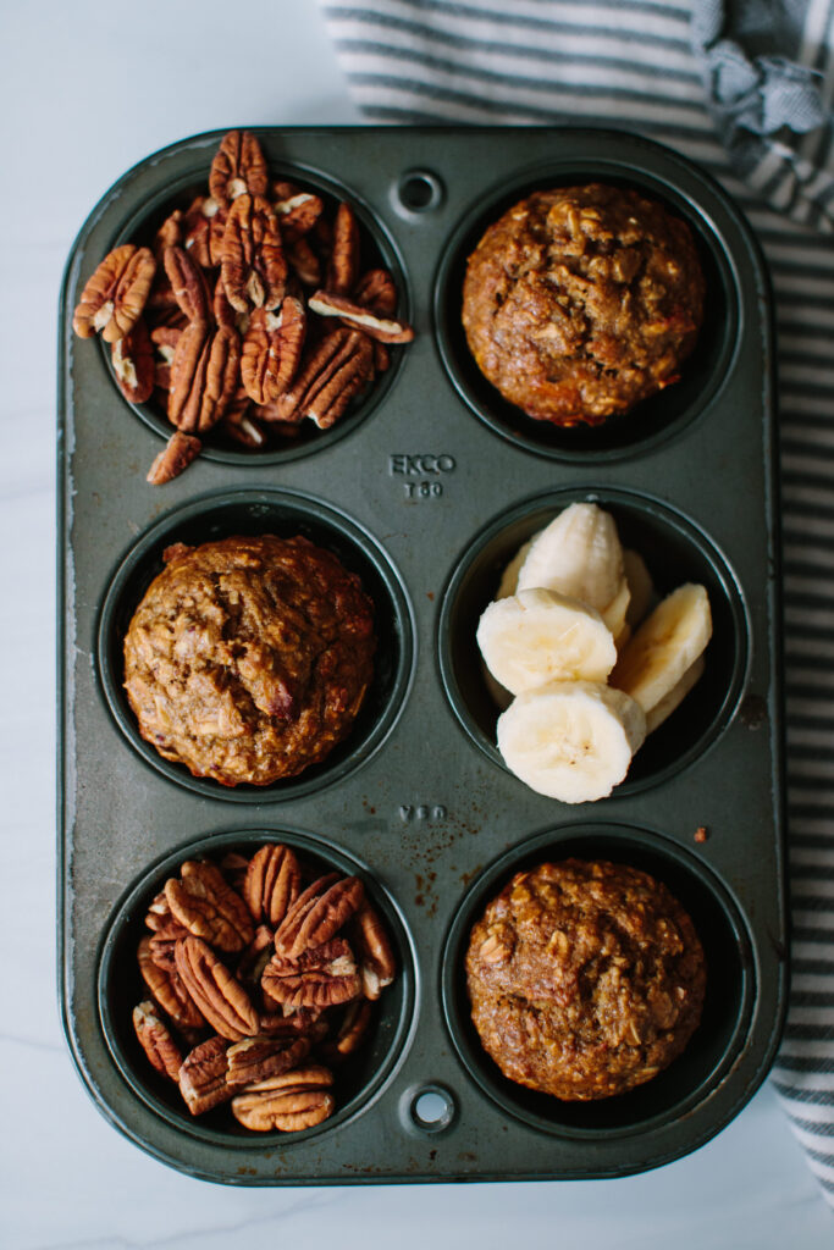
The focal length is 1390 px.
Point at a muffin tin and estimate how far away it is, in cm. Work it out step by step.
Pixel: (426, 691)
Endpoints: (419, 1179), (449, 128)
Span in the image = √((449 − 419)² + (1179 − 128)²) = 1051 px
Real span ≈ 26.4 cm
Depth = focal length × real span / span in the image = 1390 × 26.4 / 1051 = 34.9 cm
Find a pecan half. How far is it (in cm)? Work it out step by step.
Pixel: (253, 255)
Endpoints: (249, 195), (255, 308)
Span in the image = √((255 − 249)² + (308 − 195)²) = 113 px
Real span ≈ 2.8 cm
Depth = focal length × real span / span in the image = 1390 × 2.8 / 113 = 34.4 cm
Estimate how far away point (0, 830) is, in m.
0.393
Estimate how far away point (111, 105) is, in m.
0.397
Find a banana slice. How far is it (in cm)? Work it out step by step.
Pixel: (572, 739)
Endpoints: (498, 745), (644, 733)
Span in the image = √((644 − 498)² + (745 − 733)²) = 146 px
Real span ≈ 3.4 cm
Depth = focal length × real span / span in the image = 1390 × 3.4 / 146 = 32.4 cm
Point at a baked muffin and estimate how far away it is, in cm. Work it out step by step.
Pixel: (250, 658)
Endpoints: (158, 747), (343, 568)
Span in the image = √((343 − 158)² + (747 − 568)²) = 257 px
Real span ≈ 6.2 cm
Depth = focal length × real span / span in the image = 1390 × 6.2 / 257 = 33.5 cm
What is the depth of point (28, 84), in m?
0.396
